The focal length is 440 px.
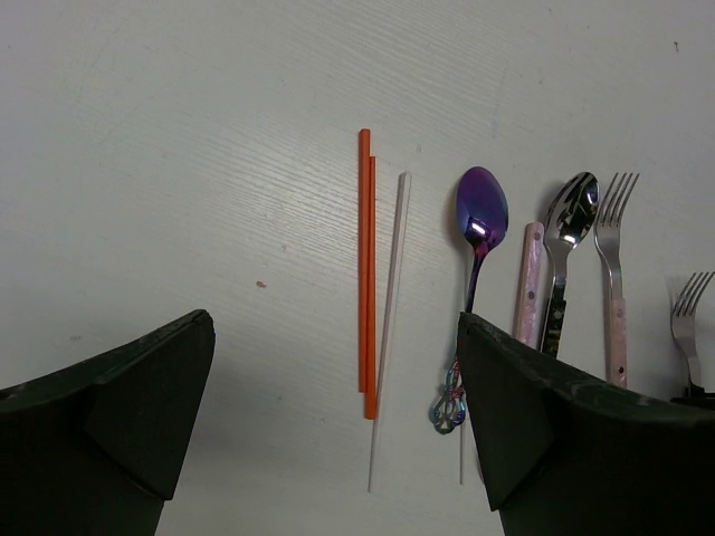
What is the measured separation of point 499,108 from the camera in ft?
1.112

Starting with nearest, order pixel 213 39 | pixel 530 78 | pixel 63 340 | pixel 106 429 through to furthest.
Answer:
pixel 106 429
pixel 63 340
pixel 213 39
pixel 530 78

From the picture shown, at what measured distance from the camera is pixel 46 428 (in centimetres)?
6.9

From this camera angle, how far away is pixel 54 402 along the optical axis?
0.072 meters

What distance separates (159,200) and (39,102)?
0.306 ft

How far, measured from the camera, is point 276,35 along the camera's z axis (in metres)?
0.304

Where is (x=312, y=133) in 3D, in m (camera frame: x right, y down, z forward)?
(-0.026, -0.098, 0.309)

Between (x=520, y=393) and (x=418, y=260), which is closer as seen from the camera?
(x=520, y=393)

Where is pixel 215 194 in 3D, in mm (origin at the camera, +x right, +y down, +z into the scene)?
(-90, -52, 295)

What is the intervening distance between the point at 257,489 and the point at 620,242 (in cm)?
34.2

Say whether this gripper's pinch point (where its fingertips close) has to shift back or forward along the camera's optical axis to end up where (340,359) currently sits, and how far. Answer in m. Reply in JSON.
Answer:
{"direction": "forward", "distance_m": 0.162}

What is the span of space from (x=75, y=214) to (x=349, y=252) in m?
0.180

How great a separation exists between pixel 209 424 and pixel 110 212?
0.504ft

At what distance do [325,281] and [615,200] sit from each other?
0.250 metres

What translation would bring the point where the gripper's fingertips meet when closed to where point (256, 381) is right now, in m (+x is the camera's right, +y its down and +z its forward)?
(-0.058, 0.058, 0.150)

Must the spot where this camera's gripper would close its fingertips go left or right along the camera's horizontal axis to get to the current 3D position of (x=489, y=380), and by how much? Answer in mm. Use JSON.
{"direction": "right", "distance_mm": 42}

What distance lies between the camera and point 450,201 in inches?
12.98

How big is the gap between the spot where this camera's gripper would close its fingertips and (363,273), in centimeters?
16.5

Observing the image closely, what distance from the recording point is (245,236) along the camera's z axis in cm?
29.9

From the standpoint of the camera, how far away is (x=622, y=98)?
362 mm

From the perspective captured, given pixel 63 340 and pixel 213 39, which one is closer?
pixel 63 340

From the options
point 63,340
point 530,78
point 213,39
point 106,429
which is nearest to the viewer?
point 106,429

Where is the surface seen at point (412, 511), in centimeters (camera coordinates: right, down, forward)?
(4.7, 17.7, 32.2)

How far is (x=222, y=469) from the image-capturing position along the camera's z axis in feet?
0.965

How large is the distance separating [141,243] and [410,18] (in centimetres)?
25.2

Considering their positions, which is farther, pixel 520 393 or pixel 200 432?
pixel 200 432

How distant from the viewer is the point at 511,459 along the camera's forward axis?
9.8 cm
